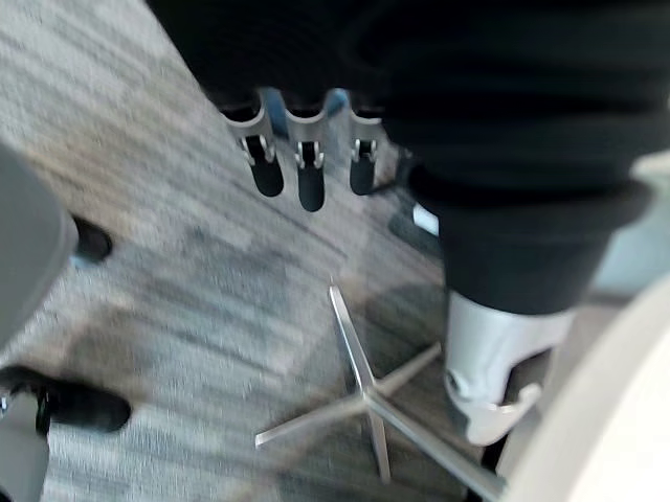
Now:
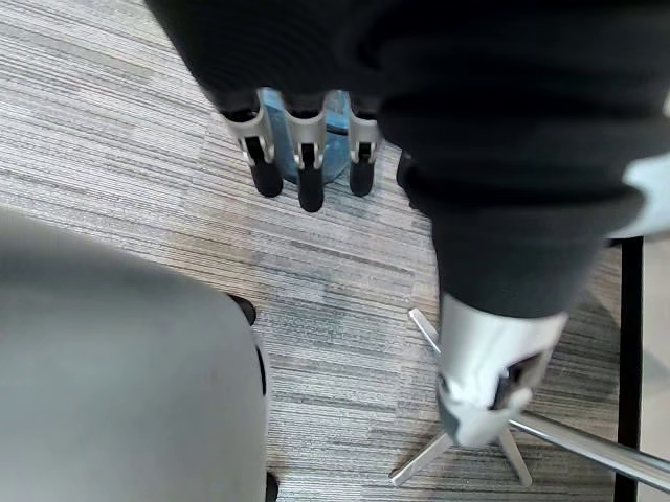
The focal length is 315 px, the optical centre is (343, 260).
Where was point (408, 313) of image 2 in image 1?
[328, 290]
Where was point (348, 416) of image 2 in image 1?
[232, 370]
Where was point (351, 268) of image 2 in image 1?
[287, 230]
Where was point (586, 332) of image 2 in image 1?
hidden
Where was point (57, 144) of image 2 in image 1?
out of view
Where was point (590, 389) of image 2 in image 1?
hidden
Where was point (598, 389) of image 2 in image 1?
hidden
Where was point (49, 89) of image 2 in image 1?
out of view
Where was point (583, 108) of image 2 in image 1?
on the gripper
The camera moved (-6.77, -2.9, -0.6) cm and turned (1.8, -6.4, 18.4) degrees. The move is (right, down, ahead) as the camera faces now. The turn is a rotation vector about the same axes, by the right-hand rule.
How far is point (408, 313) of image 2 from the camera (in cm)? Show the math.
Match in image 1: (328, 290)
Lens distortion: small
Without the rotation = (328, 290) rotated by (-1.8, 6.4, -18.4) degrees = (375, 298)
Disparity in x = 375 − 408 = -33 px
Pixels from centre = 375 − 343 = 32 px
Depth = (focal length × move right − pixels from centre × move ahead) ÷ disparity = (315 × (-6.77) − 32 × (-0.6)) ÷ (-33) = (-2132.55 − (-19.2)) ÷ (-33) = -2113.35 ÷ (-33) = 64.0 cm
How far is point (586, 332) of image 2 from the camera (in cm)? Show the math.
Match in image 1: hidden, so can't triangulate
Estimated depth ≈ 77.2 cm
